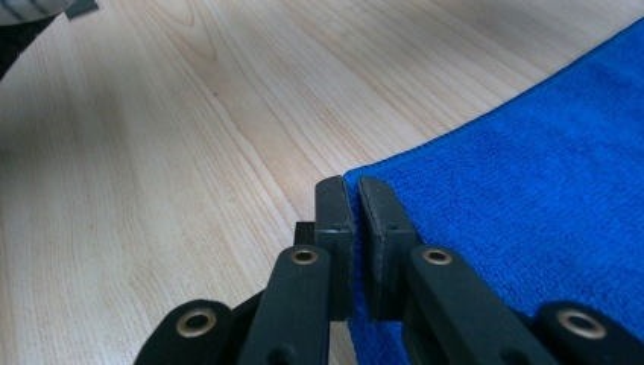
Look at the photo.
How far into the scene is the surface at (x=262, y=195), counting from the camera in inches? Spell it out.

six inches

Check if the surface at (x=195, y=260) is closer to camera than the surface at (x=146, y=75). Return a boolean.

true

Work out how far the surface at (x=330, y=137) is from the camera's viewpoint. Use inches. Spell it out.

six inches

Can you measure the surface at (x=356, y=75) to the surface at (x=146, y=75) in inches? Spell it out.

five inches

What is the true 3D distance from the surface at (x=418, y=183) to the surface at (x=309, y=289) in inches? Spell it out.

three inches

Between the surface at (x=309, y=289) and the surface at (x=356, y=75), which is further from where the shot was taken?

the surface at (x=356, y=75)

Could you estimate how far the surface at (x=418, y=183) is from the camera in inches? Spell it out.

five inches

